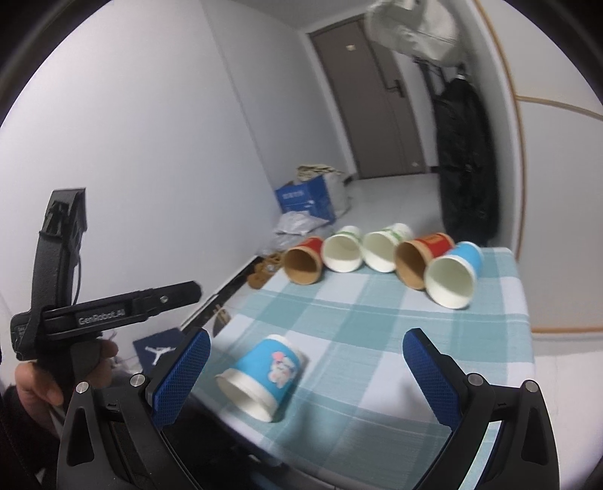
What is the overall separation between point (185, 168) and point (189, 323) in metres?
0.796

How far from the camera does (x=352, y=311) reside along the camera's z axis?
0.316m

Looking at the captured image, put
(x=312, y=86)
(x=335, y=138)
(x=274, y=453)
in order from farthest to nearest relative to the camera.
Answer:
(x=335, y=138) → (x=312, y=86) → (x=274, y=453)

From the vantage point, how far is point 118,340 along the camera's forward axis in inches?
29.25

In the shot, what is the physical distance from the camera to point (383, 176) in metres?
2.466

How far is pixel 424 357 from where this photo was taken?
0.272 ft

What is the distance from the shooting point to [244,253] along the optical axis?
1.375 metres

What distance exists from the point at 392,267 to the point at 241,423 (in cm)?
30.8

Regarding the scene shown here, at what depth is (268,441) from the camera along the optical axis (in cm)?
18.0

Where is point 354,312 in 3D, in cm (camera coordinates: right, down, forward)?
(6.6, 7.0, 31.4)

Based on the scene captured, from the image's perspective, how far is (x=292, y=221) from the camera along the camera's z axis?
1475 mm

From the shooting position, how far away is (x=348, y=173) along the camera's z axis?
2582 millimetres

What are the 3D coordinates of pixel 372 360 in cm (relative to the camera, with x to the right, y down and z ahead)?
(7.2, 11.0, 23.6)

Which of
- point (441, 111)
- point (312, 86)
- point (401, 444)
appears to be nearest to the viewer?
point (401, 444)

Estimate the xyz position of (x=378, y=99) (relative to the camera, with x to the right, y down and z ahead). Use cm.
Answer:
(75.4, -172.5, 195.1)

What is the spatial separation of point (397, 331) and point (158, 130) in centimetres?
127.1

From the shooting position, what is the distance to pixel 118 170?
2.377ft

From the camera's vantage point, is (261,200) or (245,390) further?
(261,200)

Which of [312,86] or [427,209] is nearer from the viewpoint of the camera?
[427,209]

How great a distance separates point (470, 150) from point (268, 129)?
4.815ft

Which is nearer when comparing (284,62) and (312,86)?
(284,62)

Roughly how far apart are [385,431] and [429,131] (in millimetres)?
2579

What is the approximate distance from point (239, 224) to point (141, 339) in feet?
2.789
